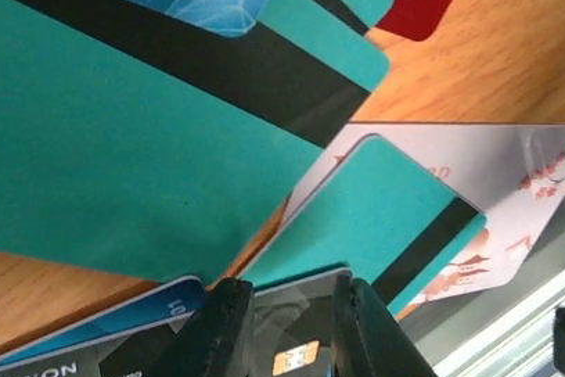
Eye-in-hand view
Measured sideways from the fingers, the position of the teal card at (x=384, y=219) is 1.9 centimeters right.
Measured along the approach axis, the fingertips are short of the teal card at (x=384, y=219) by 2.0 centimeters.
